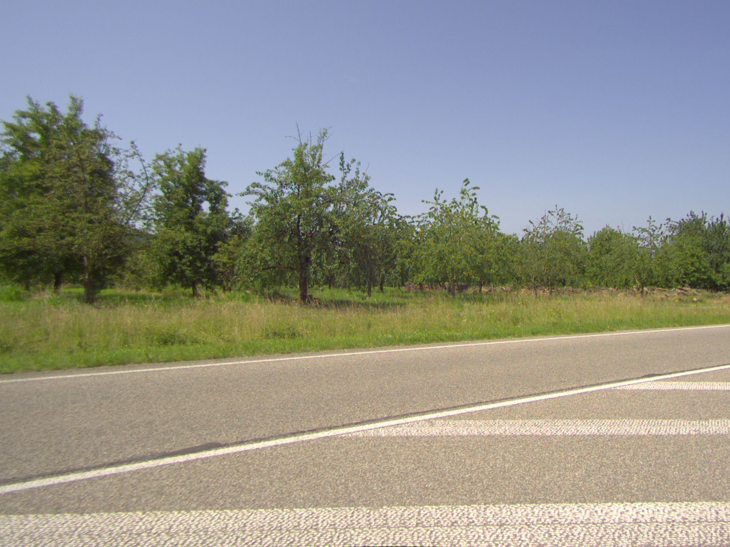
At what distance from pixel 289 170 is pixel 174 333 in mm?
9213

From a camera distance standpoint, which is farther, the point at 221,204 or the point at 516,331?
the point at 221,204

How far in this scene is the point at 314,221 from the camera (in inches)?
792

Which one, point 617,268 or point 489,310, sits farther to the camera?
point 617,268

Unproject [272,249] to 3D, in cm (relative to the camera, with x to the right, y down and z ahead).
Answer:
(-426, -107, 2112)

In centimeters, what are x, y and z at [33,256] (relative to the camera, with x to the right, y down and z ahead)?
(-1225, -61, 1759)

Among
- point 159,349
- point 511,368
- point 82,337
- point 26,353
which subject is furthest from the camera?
point 82,337

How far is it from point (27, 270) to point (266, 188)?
29.4ft

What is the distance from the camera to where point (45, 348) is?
9.25 metres

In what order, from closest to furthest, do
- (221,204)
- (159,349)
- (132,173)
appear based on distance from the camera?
(159,349), (132,173), (221,204)

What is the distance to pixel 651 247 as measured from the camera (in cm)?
3114

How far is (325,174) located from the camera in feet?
59.3

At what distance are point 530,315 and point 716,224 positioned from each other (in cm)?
4382

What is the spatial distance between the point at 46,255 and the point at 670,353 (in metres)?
20.2

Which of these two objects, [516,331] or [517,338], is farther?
[516,331]

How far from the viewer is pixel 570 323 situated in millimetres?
13027

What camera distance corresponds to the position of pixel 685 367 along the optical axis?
24.2ft

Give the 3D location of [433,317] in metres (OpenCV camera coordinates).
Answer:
(2.12, 1.29, 13.76)

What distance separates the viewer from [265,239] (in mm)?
17098

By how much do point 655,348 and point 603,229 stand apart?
143 feet

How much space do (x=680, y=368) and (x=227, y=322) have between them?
31.9ft

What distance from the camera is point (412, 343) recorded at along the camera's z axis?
32.2 ft

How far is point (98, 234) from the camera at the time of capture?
1480 centimetres
